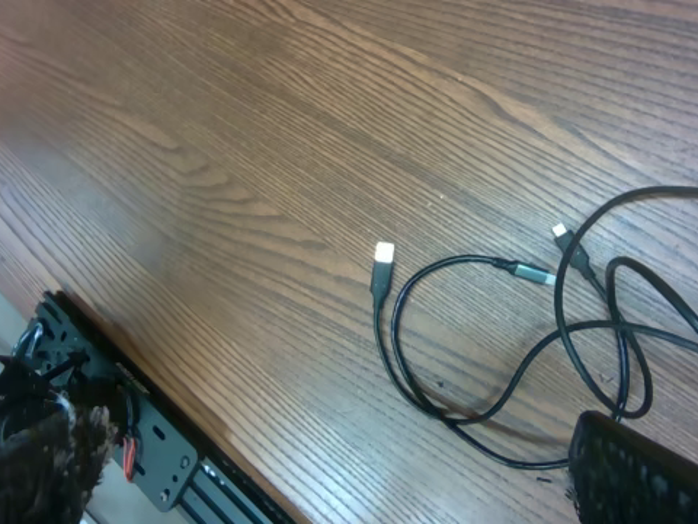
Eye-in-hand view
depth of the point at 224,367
41.5cm
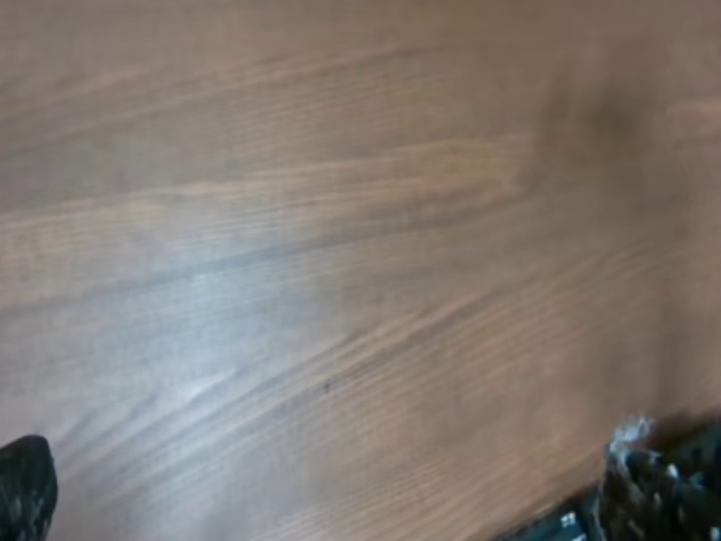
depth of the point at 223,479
41.6cm
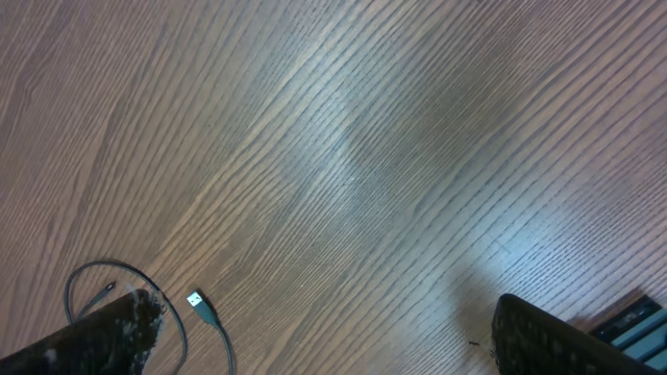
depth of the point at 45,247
39.6cm
